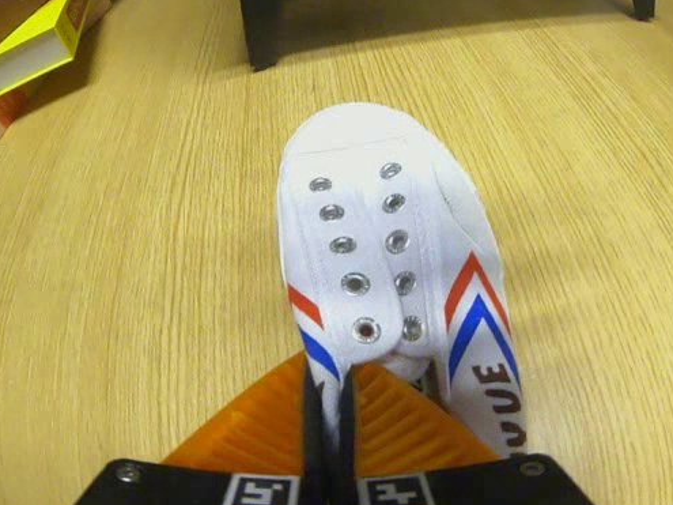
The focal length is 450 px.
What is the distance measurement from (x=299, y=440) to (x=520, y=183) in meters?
0.177

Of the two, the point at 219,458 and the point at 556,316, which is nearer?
the point at 219,458

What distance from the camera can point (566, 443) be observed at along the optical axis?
0.151m

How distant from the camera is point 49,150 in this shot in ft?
0.953

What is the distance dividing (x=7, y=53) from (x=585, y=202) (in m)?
0.436

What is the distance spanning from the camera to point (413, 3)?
1.022 feet

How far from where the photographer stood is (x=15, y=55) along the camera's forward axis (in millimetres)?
266

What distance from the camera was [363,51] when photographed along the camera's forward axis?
286mm

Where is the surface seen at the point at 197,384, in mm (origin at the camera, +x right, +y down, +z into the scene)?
(-62, 72, 191)

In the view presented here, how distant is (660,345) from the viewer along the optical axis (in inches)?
6.28

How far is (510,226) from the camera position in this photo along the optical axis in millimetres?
203

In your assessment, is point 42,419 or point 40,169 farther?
point 40,169

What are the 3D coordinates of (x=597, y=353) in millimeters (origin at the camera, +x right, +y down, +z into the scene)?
(112, 55, 166)

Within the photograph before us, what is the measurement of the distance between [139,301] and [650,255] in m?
0.258

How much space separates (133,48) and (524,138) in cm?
35.6

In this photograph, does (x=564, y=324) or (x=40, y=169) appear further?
(x=40, y=169)

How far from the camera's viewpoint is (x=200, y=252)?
22.7cm
